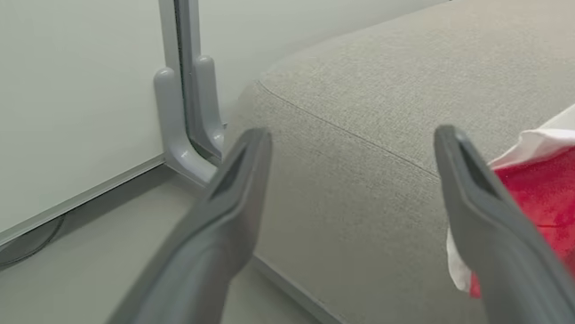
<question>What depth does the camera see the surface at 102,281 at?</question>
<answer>approx. 726 millimetres</answer>
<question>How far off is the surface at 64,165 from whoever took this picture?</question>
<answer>approx. 717 millimetres</answer>
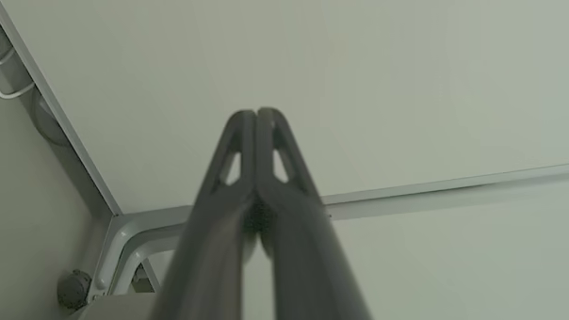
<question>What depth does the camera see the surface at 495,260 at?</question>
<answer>approx. 1056 millimetres</answer>
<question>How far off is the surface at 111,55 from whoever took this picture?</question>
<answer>approx. 725 millimetres</answer>
